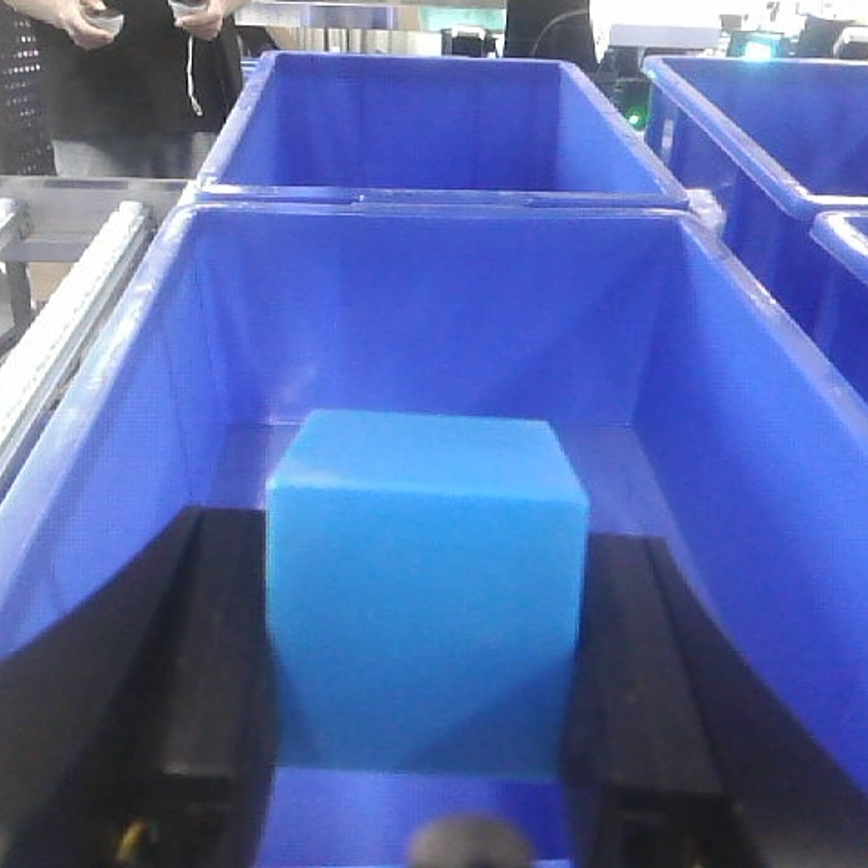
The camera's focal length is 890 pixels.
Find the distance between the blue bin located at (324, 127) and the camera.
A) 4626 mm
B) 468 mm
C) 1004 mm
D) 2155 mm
C
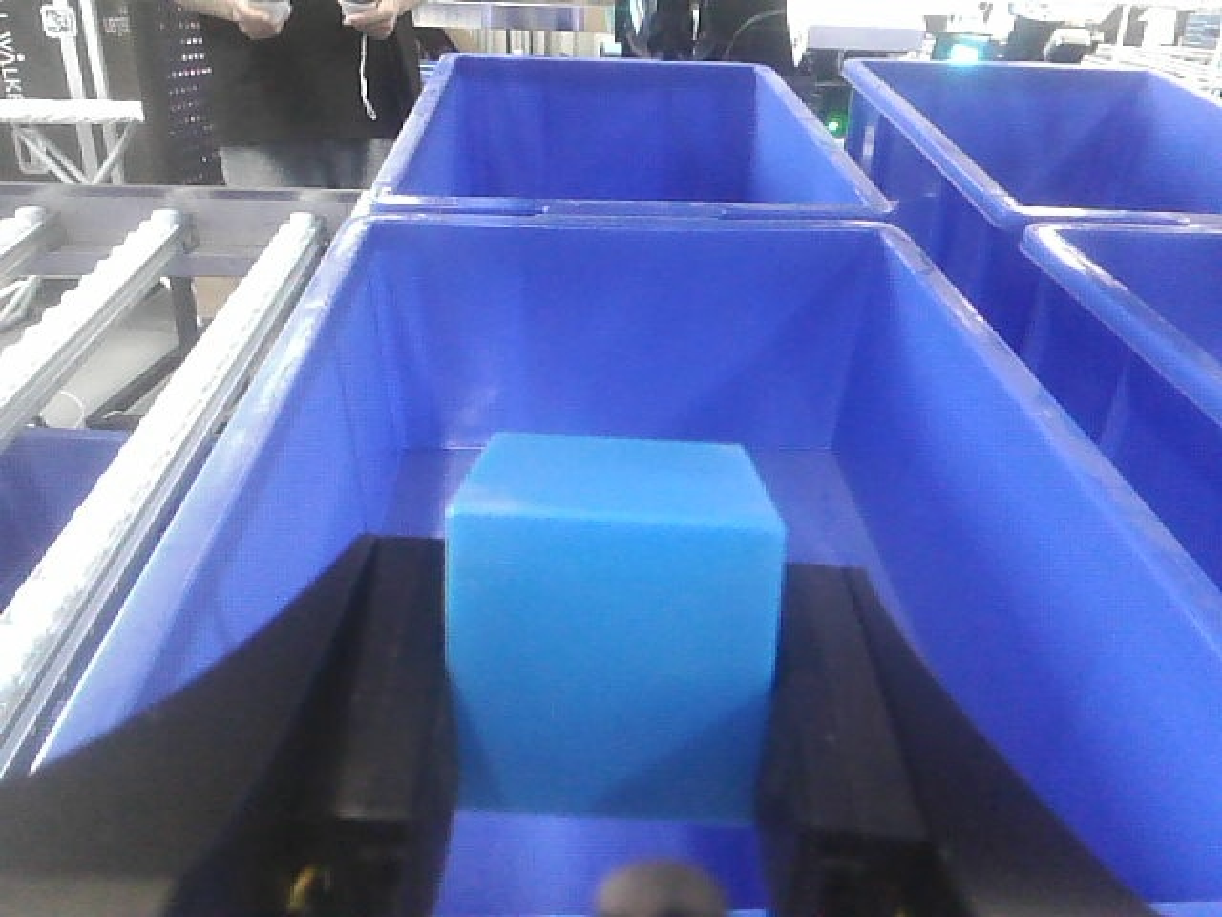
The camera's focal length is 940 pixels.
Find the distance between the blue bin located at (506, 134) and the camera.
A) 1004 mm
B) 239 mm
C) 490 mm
A
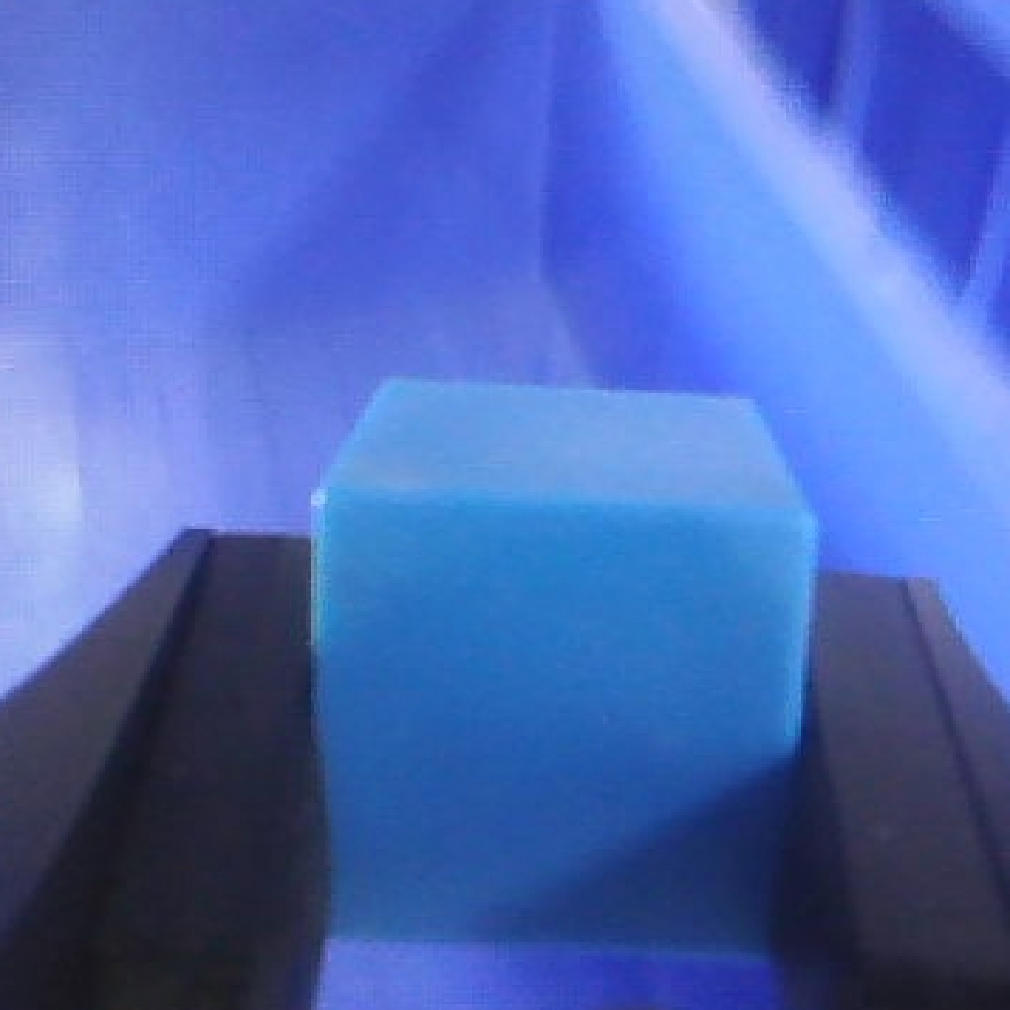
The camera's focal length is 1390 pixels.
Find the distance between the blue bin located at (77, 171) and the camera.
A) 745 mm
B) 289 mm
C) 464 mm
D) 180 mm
C
